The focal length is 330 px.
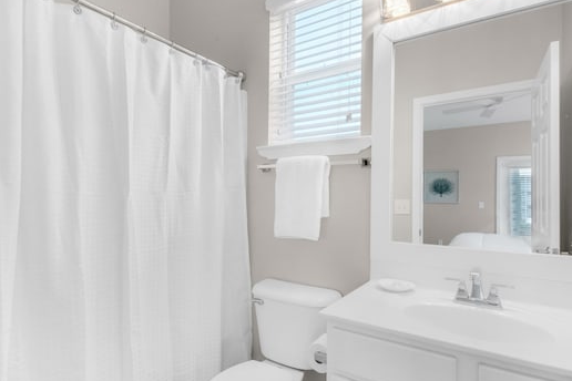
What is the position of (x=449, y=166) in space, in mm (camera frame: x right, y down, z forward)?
(687, -97, 1436)

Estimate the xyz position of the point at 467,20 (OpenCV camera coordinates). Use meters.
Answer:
(0.72, -0.68, 1.39)

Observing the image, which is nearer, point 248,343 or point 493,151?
point 493,151

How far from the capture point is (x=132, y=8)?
6.80ft

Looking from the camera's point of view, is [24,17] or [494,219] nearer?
[24,17]

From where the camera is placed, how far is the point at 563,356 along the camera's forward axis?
0.86 metres

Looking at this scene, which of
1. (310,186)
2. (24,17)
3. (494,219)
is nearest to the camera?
(24,17)

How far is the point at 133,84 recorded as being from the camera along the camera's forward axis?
136cm

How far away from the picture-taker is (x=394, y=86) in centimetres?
155

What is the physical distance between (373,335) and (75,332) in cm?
103

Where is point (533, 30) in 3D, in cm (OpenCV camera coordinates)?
(92, -59, 130)

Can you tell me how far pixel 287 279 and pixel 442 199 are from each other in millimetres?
873

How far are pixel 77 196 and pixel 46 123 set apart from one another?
0.85 feet

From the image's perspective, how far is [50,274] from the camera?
108cm

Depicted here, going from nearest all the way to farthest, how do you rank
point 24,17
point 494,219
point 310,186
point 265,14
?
point 24,17 → point 494,219 → point 310,186 → point 265,14

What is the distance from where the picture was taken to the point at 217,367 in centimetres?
170

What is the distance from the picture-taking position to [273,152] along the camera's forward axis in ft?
6.08

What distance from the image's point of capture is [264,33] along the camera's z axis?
192cm

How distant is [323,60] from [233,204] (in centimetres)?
91

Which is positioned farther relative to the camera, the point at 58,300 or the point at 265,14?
the point at 265,14

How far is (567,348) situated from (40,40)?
1815 millimetres

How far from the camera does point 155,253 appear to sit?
143 centimetres

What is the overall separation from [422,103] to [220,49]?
4.17 feet
